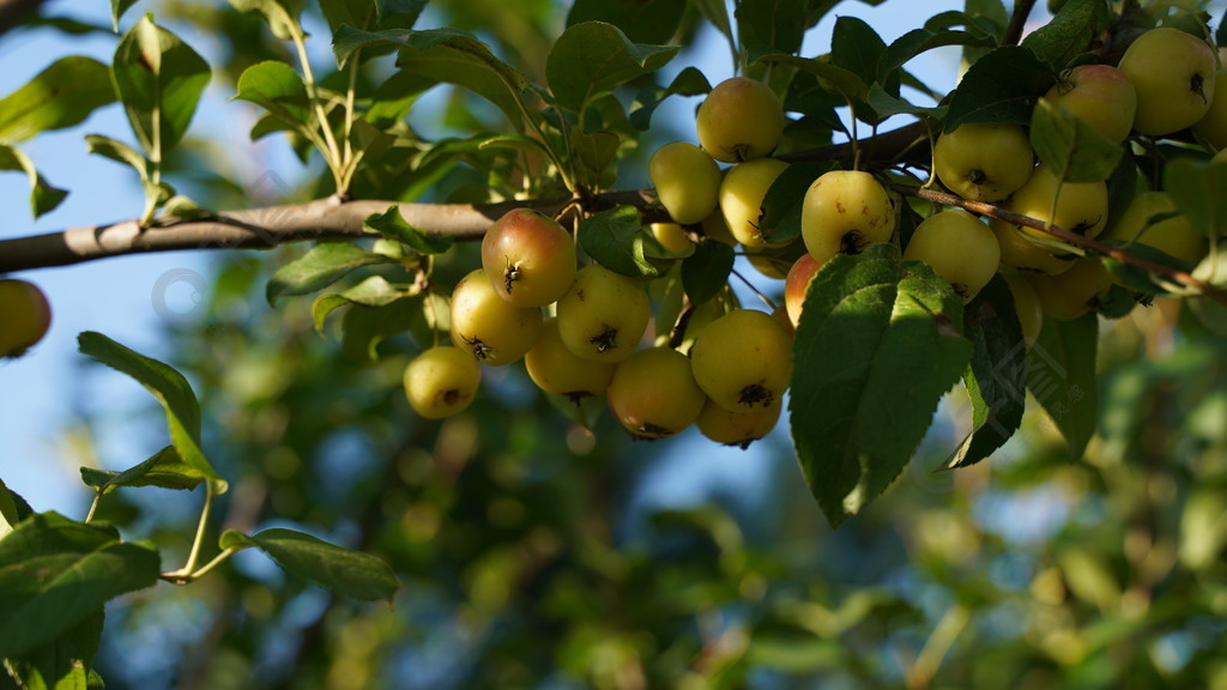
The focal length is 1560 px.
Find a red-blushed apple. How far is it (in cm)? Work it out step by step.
Pixel: (1170, 79)
Endpoints: (1170, 28), (1170, 133)
Apparent size = 133 - 28 = 105 px
Real size ≈ 2.6 cm
Depth = focal length · real size / apparent size = 1560 · 2.6 / 105 = 38.6 cm
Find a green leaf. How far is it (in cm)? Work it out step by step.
Pixel: (870, 371)
Endpoints: (830, 521), (898, 248)
Apparent size = √((898 - 830)² + (521 - 248)²) = 281 px
Real size ≈ 6.4 cm
Depth = focal length · real size / apparent size = 1560 · 6.4 / 281 = 35.5 cm
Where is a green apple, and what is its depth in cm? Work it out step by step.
Pixel: (1051, 212)
Endpoints: (1002, 253), (1102, 182)
Apparent size = √((1102 - 1002)² + (253 - 182)²) = 123 px
Real size ≈ 3.0 cm
Depth = focal length · real size / apparent size = 1560 · 3.0 / 123 = 38.0 cm
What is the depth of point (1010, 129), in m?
0.383
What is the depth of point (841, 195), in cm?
38.0
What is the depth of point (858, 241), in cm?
38.3
